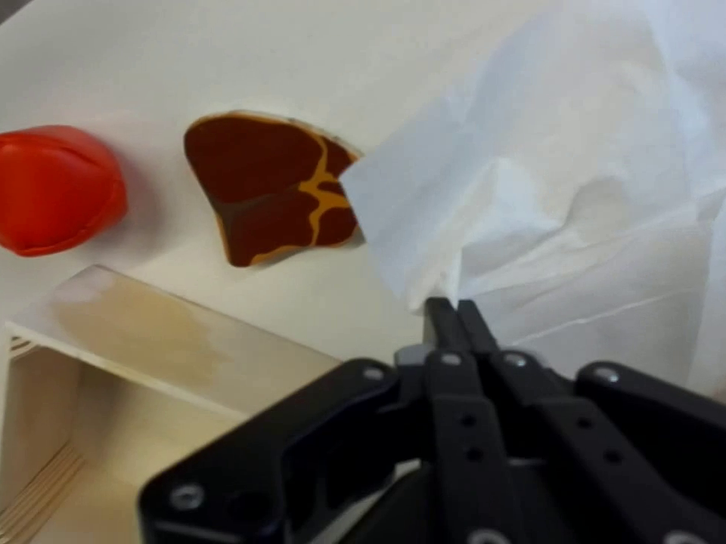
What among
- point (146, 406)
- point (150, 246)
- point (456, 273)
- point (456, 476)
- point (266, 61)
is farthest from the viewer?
point (146, 406)

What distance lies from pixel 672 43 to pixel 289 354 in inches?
7.56

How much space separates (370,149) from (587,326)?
0.107 m

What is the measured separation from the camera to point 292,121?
0.220m

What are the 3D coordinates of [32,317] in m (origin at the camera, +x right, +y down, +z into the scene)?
(-0.131, 0.018, 0.216)

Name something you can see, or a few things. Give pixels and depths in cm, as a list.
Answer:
- wooden box (161, 332): 23.8 cm

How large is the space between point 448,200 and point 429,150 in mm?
16

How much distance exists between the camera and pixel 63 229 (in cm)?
21.2

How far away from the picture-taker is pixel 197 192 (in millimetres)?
243

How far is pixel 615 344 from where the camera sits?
7.66 inches

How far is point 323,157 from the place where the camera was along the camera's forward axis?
220 millimetres

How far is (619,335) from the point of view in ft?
0.637

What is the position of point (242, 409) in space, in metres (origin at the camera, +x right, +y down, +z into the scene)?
(-0.047, 0.054, 0.216)

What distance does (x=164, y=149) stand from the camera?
237 mm

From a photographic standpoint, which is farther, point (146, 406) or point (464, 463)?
point (146, 406)

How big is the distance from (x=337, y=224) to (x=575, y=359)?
0.104m

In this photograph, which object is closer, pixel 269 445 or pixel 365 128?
pixel 269 445

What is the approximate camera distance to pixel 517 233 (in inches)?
6.77
